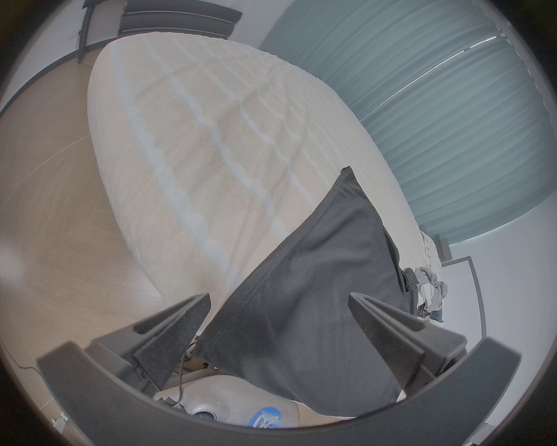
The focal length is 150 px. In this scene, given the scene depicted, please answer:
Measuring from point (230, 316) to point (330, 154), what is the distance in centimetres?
36.8

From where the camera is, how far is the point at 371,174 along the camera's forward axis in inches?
20.21

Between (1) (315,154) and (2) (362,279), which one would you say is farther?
(1) (315,154)

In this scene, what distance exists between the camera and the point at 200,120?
0.154m

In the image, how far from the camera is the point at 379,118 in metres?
1.086

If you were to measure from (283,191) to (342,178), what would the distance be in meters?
0.185

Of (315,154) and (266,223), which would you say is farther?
(315,154)

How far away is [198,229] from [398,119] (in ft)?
5.761

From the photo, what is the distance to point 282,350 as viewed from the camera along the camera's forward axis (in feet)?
0.409

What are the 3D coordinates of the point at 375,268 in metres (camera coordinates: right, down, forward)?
(0.203, 0.093, 0.276)

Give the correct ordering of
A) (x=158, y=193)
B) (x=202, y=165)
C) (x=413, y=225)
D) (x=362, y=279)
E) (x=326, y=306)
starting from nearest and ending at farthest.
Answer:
(x=158, y=193) < (x=202, y=165) < (x=326, y=306) < (x=362, y=279) < (x=413, y=225)

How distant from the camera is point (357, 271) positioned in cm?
23.1

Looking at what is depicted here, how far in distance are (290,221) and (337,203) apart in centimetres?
12.3

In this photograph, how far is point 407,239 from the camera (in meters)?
0.590

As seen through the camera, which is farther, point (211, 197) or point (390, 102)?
point (390, 102)

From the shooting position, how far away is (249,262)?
0.457ft

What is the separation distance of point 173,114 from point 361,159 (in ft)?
1.906

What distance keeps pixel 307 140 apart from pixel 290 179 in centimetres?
13.9

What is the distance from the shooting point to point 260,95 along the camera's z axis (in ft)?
0.820

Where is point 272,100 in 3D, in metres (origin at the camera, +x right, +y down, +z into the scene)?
(-0.011, -0.267, 0.271)

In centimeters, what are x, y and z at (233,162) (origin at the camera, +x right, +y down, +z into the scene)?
(-5.2, -7.1, 16.6)

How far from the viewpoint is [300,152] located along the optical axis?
254mm

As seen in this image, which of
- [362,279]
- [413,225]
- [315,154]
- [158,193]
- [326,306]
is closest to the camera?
[158,193]
